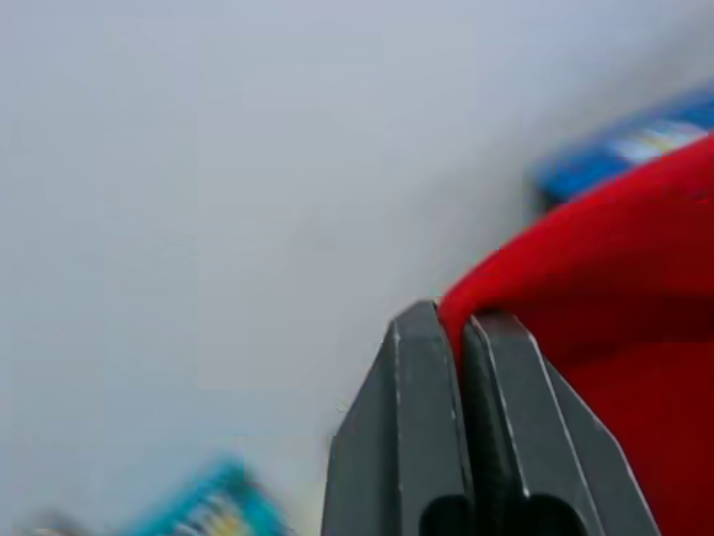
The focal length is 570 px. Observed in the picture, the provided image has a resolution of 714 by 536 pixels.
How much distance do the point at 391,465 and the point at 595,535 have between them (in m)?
0.022

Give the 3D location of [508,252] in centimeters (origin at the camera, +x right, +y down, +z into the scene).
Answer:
(2.3, -0.2, 8.7)

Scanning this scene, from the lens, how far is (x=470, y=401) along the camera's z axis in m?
0.075

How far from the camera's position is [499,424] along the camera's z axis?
0.217 feet

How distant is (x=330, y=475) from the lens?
63mm

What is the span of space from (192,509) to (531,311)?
0.517 metres

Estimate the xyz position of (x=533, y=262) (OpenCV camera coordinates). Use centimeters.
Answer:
(2.7, -0.1, 8.5)

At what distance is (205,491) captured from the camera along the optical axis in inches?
20.67

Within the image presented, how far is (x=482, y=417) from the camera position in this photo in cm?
7.0

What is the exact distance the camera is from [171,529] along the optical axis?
51.0 centimetres

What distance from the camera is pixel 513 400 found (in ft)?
0.222

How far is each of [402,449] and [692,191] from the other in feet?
0.210

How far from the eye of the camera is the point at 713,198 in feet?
0.294

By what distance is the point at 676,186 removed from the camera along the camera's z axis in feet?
0.288

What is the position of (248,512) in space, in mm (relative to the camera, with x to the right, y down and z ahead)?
(-94, 212, 498)
